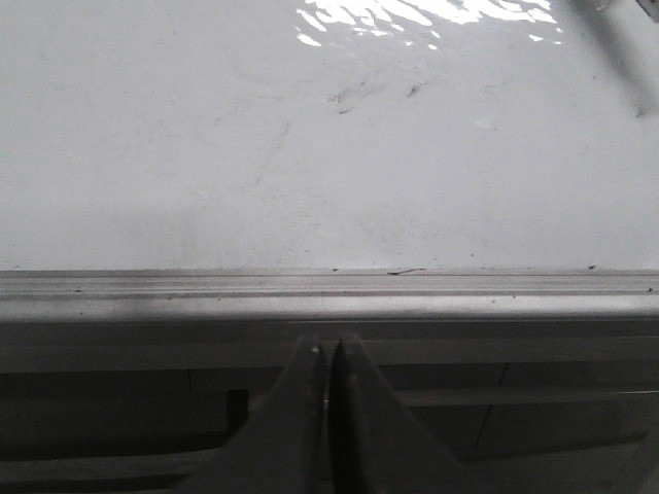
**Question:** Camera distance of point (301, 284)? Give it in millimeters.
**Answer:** 182 millimeters

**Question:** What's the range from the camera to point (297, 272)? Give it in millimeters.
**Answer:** 188 millimeters

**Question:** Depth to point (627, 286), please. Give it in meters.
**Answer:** 0.203 meters

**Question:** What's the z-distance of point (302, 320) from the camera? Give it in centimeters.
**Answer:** 17.6 centimeters

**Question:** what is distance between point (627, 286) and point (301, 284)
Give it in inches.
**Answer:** 5.1 inches

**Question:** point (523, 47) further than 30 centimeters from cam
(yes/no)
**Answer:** no

